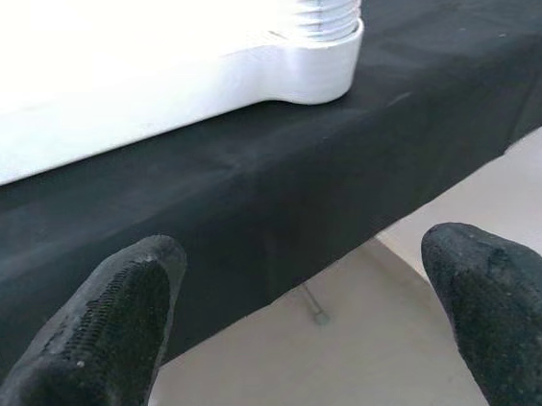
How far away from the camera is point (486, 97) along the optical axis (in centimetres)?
31.6

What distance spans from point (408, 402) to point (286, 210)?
0.804 metres

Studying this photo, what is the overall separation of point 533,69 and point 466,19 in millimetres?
75

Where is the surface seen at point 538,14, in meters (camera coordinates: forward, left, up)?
(0.350, -0.245, 0.173)

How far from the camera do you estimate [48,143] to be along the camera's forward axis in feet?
0.673

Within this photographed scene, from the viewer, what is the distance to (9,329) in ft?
0.589

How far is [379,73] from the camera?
0.302 meters

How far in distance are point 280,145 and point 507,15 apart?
27.7cm

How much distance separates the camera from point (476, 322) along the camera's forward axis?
78 mm

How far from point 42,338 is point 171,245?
35mm

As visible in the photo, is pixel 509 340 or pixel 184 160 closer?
pixel 509 340

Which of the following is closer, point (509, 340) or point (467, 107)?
point (509, 340)

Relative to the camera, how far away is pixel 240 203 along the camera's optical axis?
0.737ft

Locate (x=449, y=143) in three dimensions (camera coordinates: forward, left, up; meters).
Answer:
(0.315, -0.145, 0.049)

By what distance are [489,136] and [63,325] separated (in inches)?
14.60

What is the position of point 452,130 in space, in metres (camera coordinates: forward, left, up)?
(0.310, -0.145, 0.059)

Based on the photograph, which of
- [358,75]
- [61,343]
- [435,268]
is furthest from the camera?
[358,75]

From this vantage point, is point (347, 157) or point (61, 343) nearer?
point (61, 343)

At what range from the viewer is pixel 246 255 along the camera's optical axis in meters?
0.241

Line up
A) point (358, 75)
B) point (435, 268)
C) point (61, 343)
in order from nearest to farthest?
1. point (61, 343)
2. point (435, 268)
3. point (358, 75)

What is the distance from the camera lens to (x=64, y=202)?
0.675 feet

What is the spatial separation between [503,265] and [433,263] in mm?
23

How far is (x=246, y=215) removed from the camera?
0.229 meters
